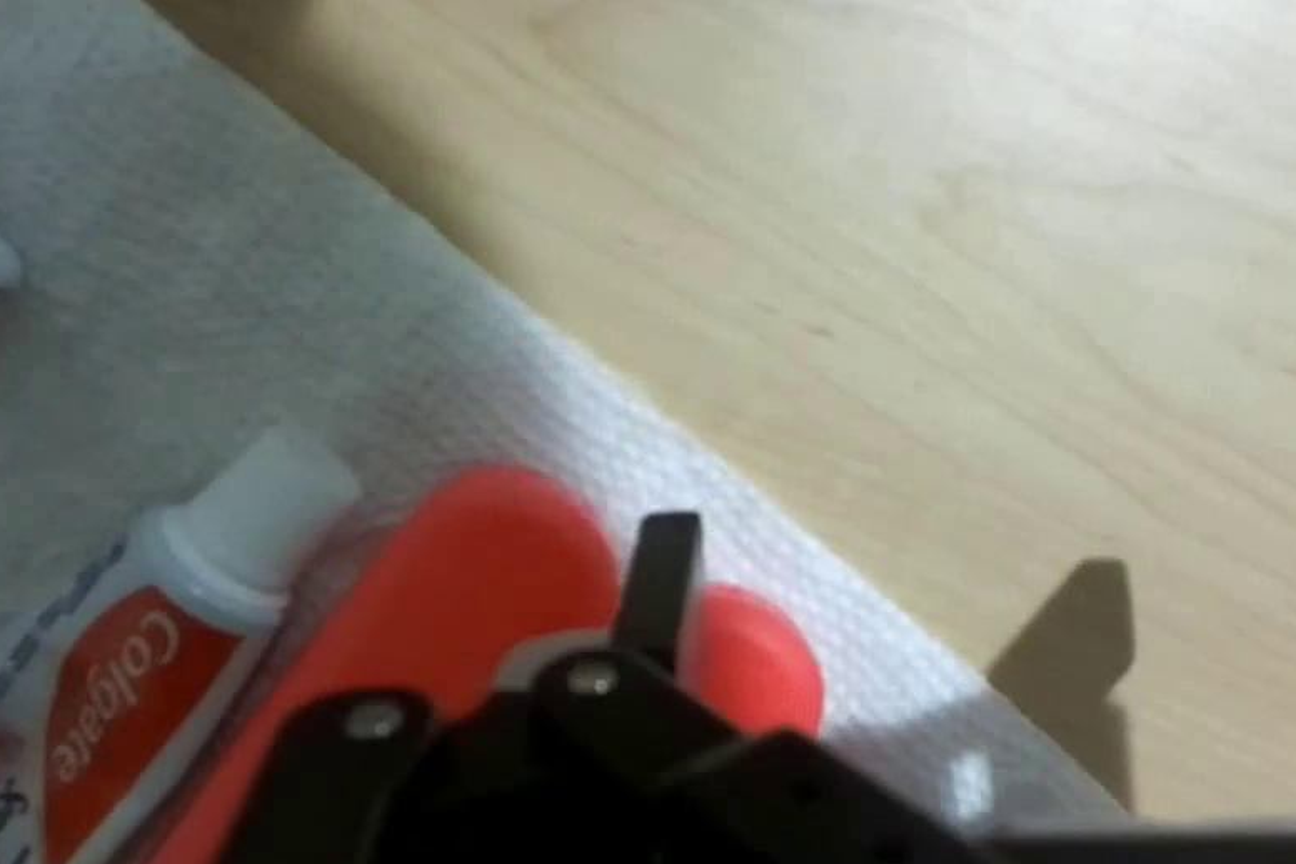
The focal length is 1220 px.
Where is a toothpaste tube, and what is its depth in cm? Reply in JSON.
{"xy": [125, 723], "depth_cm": 18.9}
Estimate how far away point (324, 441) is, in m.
0.199
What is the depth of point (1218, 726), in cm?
22.4
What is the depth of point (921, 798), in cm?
21.9
